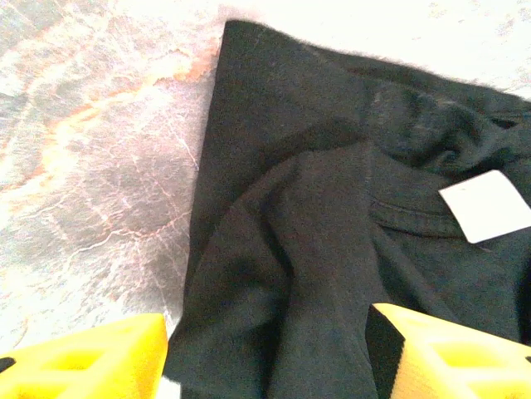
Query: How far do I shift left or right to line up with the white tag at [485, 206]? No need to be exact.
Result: 0.10 meters to the right
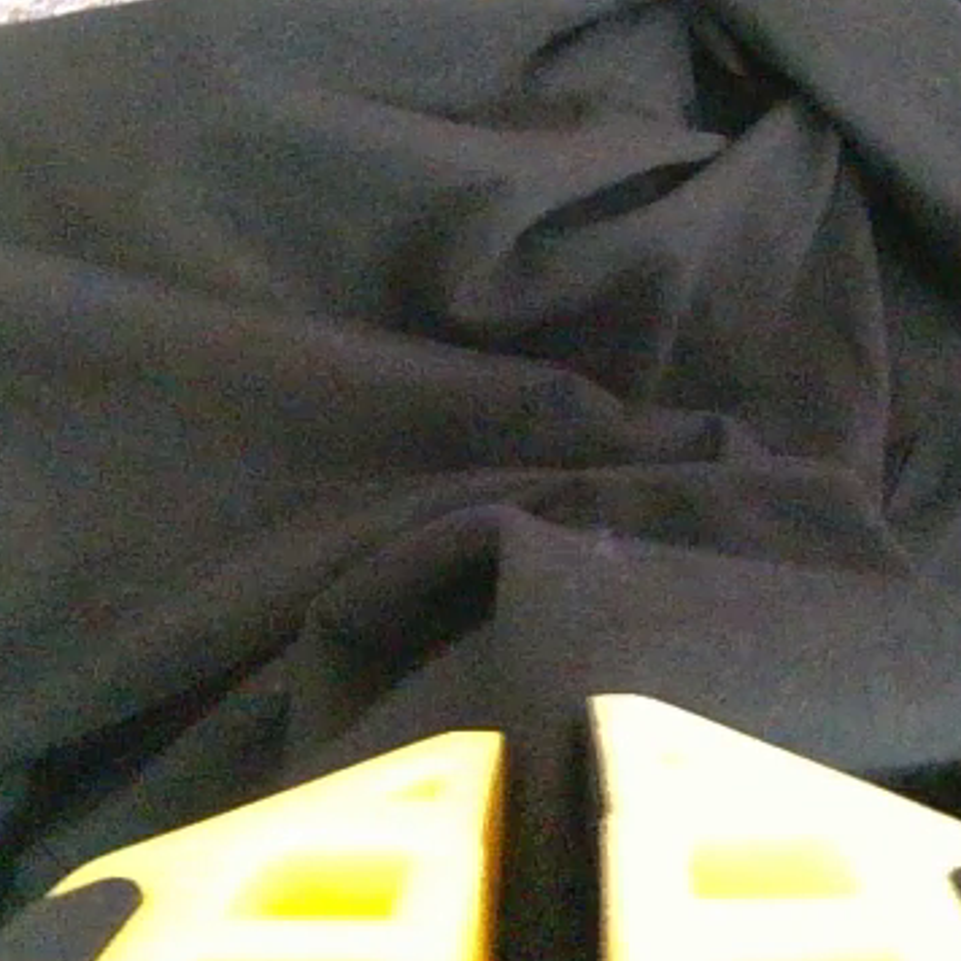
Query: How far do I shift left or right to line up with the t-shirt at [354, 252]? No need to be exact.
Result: 0.04 meters to the left
